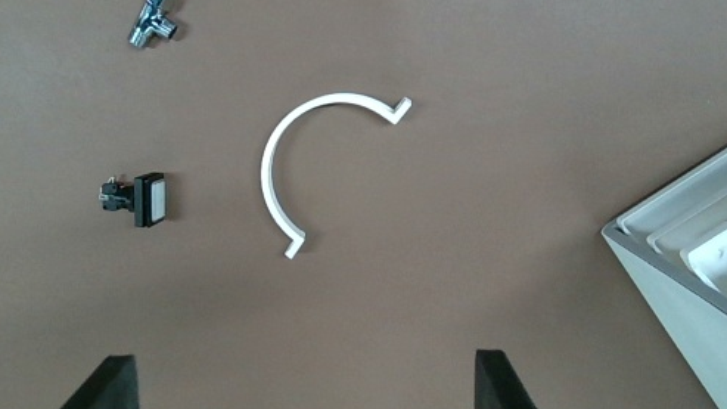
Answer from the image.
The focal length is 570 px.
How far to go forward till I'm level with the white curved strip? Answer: Projected onto the approach axis, the distance from the fingertips to the white curved strip comes to 41 cm.
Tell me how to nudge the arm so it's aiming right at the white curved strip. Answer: Pointing the fingers straight at the white curved strip calls for a shift of 0 cm right and 8 cm up.
